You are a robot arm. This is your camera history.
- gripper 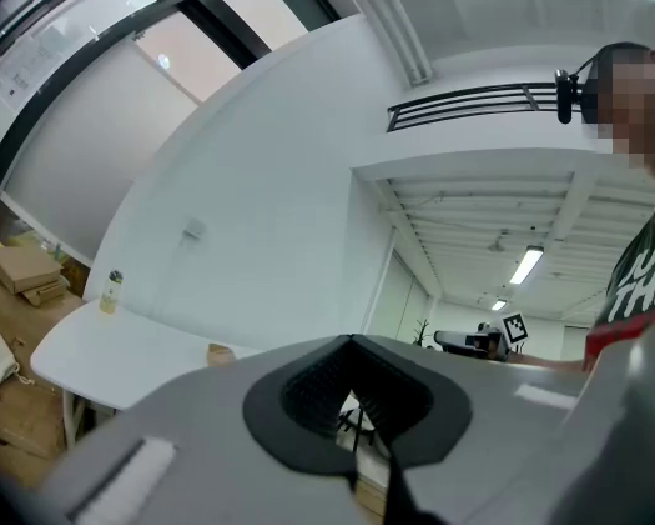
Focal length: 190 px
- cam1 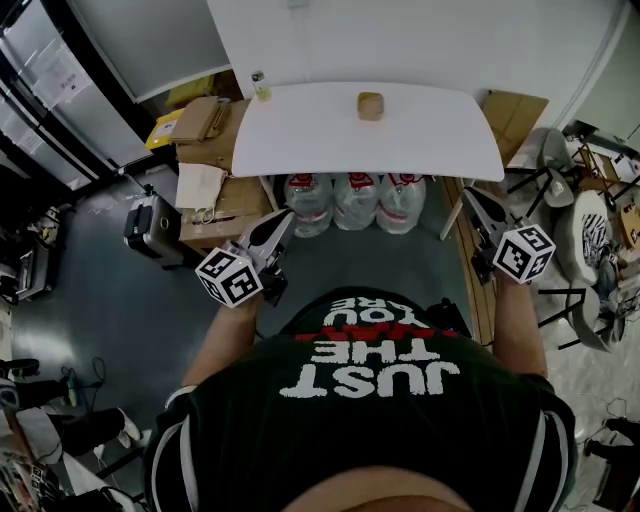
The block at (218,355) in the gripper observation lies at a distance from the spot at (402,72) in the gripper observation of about 405 centimeters.
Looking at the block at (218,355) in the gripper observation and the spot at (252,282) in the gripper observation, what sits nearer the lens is the block at (218,355) in the gripper observation.
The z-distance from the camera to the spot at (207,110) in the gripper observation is 74 centimeters.
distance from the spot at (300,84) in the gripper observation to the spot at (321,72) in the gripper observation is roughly 32 centimeters
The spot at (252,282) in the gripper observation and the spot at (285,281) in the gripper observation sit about 24 centimeters from each other.
